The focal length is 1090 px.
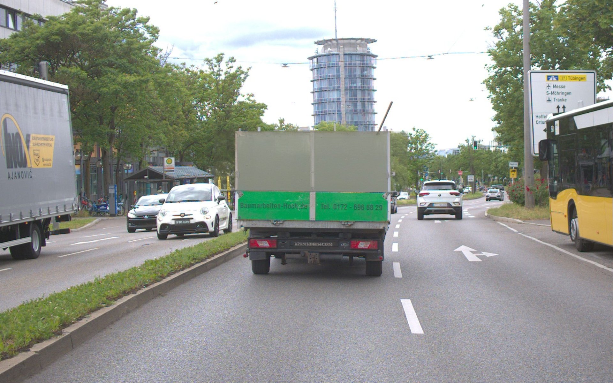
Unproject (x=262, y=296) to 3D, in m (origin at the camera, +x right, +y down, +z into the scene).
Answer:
(-0.54, 1.39, 14.09)

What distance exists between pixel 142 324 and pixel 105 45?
53.2 m

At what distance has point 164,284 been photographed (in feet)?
45.7

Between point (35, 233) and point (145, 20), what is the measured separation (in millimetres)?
45162

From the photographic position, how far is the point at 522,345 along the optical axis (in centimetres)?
1011

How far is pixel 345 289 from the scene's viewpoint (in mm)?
14842

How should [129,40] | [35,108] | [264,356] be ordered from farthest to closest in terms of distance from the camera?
[129,40], [35,108], [264,356]

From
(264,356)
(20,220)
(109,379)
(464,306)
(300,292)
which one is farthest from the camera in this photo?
(20,220)

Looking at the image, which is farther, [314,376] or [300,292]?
[300,292]

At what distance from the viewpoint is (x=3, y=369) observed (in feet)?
25.1

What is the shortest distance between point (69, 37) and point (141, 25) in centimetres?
842

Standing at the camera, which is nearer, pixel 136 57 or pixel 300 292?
pixel 300 292

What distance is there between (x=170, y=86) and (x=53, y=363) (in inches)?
2499

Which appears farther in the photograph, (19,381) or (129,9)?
(129,9)

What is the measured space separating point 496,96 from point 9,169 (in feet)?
96.6

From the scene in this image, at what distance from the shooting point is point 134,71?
63.7 m

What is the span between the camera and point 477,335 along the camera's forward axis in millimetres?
10743

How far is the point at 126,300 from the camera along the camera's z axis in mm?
11875

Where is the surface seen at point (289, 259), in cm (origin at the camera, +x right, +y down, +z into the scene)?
(-22, 104, 1614)

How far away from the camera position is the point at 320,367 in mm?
8787

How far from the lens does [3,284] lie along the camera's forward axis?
1662 cm

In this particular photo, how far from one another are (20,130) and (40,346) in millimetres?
13288

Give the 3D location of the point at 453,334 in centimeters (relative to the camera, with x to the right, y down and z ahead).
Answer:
(147, 145, 1081)
